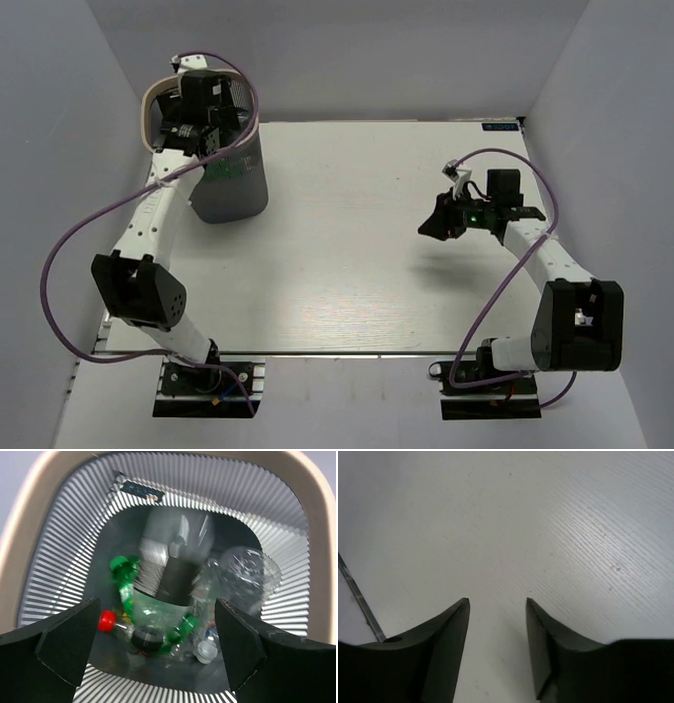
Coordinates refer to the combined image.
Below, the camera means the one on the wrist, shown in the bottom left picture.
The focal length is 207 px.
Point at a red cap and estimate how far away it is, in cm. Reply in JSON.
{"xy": [106, 619], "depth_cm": 27.7}
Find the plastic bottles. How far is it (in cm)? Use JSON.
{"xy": [158, 608], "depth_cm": 27.3}
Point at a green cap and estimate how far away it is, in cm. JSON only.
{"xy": [118, 562], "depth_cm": 31.3}
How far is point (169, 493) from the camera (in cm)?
26.0
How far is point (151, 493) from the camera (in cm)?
26.2
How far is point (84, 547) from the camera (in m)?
0.253
